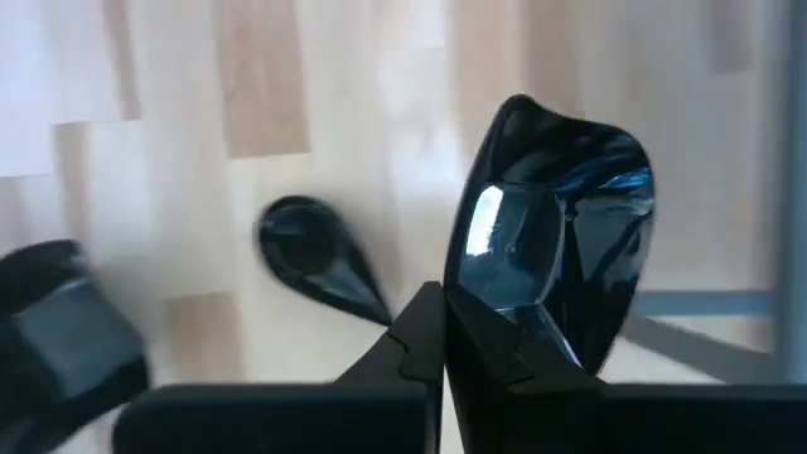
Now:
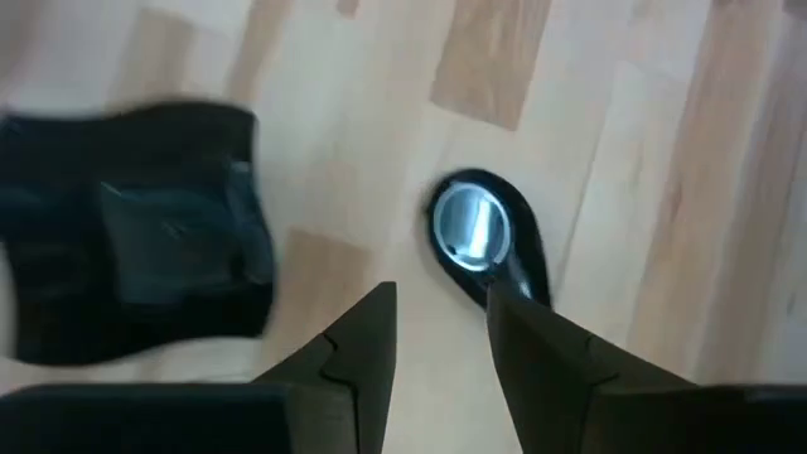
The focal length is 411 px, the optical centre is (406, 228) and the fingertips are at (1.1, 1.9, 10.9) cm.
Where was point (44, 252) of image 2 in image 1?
out of view
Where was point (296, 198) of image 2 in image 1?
[155, 275]
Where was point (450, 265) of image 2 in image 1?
[294, 279]
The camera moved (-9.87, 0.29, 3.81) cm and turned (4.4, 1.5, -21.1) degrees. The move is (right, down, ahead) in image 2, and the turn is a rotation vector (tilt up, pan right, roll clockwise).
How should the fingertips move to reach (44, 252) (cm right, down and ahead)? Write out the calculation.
Match in image 1: out of view, so can't triangulate
Depth ≈ 14.5 cm
Right of the camera = (x − centre x) × depth ÷ focal length = (44 − 406) × 14.5 ÷ 411 = -12.8 cm
Down from the camera = (y − centre y) × depth ÷ focal length = (252 − 228) × 14.5 ÷ 411 = 0.8 cm
From the fingertips = (right, down, depth) − fingertips = (-12.8, 0.8, 14.5) − (1.1, 1.9, 10.9) = (-13.9, -1.1, 3.6) cm
If I closed now, would that point be between the fingertips? no
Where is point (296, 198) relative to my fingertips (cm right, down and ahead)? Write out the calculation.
Match in image 1: (155, 275)
Lens distortion: small
Corrected for the turn = (155, 275) rotated by (-4.4, -1.5, 21.1) degrees = (133, 210)
Parallax in x = 133 − 296 = -163 px
Pixels from centre = 133 − 406 = -273 px
Depth = (focal length × move right − pixels from centre × move ahead) ÷ parallax = (411 × (-9.87) − (-273) × 3.81) ÷ (-163) = (-4056.57 − (-1040.13)) ÷ (-163) = -3016.44 ÷ (-163) = 18.5 cm
Right of the camera = (x − centre x) × depth ÷ focal length = (296 − 406) × 18.5 ÷ 411 = -5.0 cm
Down from the camera = (y − centre y) × depth ÷ focal length = (198 − 228) × 18.5 ÷ 411 = -1.4 cm
From the fingertips = (right, down, depth) − fingertips = (-5.0, -1.4, 18.5) − (1.1, 1.9, 10.9) = (-6.1, -3.3, 7.6) cm
If I closed now, would that point be between the fingertips? no
